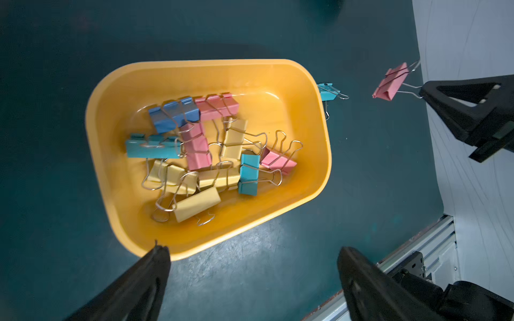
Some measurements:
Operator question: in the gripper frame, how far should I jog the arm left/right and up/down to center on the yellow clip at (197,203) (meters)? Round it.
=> Left: 0.06 meters / down: 0.05 meters
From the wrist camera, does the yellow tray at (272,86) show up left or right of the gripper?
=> Right
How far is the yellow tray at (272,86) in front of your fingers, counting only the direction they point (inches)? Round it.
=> 8 inches
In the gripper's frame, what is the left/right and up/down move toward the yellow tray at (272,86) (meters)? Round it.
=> Right: 0.03 meters / up: 0.05 meters
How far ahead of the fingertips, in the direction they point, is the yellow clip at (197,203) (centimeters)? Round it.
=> 9 centimeters
